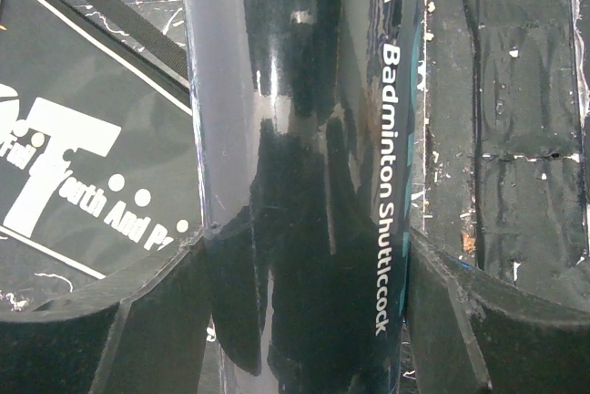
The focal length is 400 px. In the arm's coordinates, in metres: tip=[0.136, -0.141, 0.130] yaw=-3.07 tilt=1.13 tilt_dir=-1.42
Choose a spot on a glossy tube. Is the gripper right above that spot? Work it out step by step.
Glossy tube: at (303, 36)
Going straight down, the gripper lands at: (308, 232)
Offset right in the image ≈ 0.013 m
Offset up in the image ≈ 0.033 m
Image right, in the arm's axes = (cos(yaw), sin(yaw)) = (cos(-3.07), sin(-3.07)) = (-0.997, -0.072)
Image up, in the arm's axes = (-sin(yaw), cos(yaw)) = (0.072, -0.997)
Move = offset right * image right + offset up * image up = 0.013 * (-0.997, -0.072) + 0.033 * (0.072, -0.997) = (-0.011, -0.034) m
Goal = tip + move = (0.136, -0.141) + (-0.011, -0.034) = (0.125, -0.175) m
Distance to move = sqrt((-0.011)^2 + (-0.034)^2) = 0.036 m
Lined up (within 0.02 m)? 0.036 >= 0.02, so no
